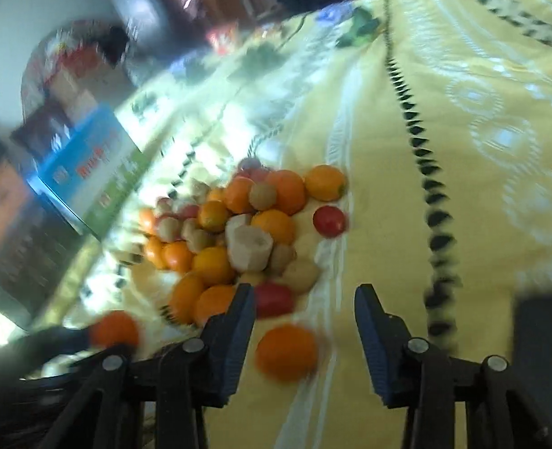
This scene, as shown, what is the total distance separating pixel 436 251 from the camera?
0.16m

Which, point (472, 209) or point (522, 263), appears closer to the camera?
point (522, 263)

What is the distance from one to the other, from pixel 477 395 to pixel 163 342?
0.758 feet

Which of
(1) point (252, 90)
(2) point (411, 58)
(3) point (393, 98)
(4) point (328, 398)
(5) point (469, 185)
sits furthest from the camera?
(1) point (252, 90)

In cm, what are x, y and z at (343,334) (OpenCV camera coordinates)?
(4.1, 6.9, 16.1)

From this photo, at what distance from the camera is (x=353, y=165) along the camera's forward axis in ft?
0.83

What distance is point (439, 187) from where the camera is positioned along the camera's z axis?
0.607 feet

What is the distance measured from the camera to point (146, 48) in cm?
185.4

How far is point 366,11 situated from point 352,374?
2.153 feet

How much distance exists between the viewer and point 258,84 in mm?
518

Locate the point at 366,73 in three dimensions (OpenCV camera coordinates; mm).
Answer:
(138, -239, 372)

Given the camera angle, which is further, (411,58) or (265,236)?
(411,58)

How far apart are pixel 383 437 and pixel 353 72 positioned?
465 millimetres

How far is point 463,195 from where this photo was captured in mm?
169

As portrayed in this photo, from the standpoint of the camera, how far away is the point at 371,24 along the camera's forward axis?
0.44 metres

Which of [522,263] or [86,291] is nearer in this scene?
[522,263]

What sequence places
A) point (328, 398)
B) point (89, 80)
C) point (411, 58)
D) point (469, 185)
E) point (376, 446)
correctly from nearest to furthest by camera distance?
1. point (376, 446)
2. point (328, 398)
3. point (469, 185)
4. point (411, 58)
5. point (89, 80)

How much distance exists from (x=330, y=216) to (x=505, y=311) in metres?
0.15

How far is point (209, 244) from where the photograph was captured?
247 mm

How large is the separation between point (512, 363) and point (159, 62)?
2502mm

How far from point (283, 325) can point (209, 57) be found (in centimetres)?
108.0

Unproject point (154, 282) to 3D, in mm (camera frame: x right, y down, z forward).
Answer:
(-130, 61, 270)

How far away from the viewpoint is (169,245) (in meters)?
0.26
